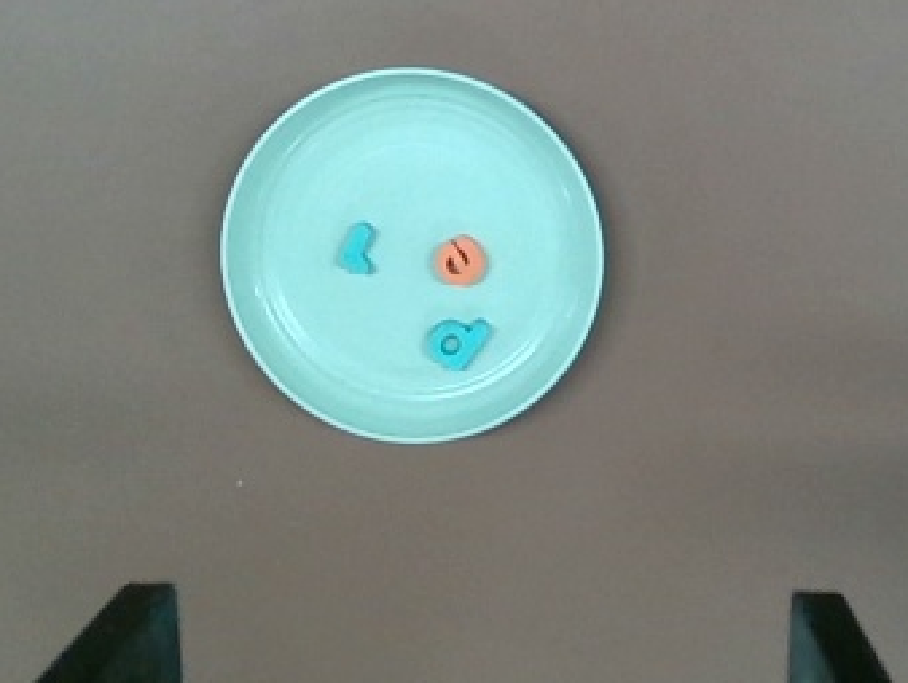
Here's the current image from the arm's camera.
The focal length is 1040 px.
Under 200 mm from my fingertips to the green plate at (385,165)? Return a boolean.
false

